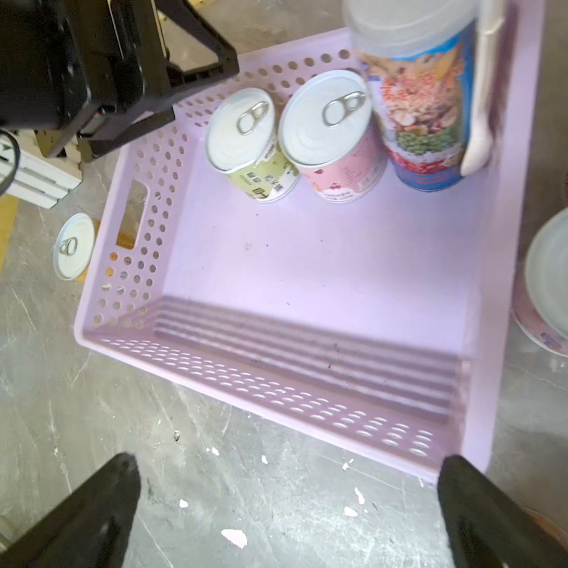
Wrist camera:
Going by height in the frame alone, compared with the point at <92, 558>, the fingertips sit higher.
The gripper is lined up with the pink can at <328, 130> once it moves 3.4 cm right and 7.8 cm up.
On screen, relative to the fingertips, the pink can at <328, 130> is higher.
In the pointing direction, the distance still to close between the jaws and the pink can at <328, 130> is 20.9 cm.
